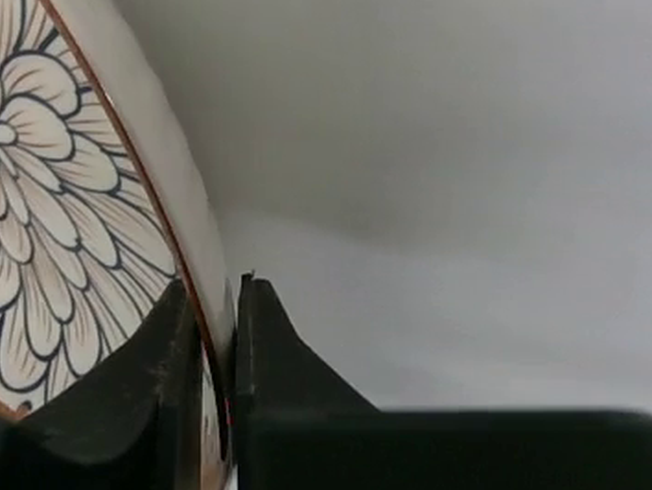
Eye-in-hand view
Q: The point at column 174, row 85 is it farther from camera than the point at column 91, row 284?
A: no
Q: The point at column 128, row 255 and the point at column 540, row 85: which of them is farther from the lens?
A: Farther: the point at column 128, row 255
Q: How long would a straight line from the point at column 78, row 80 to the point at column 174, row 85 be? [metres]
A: About 0.022 m.
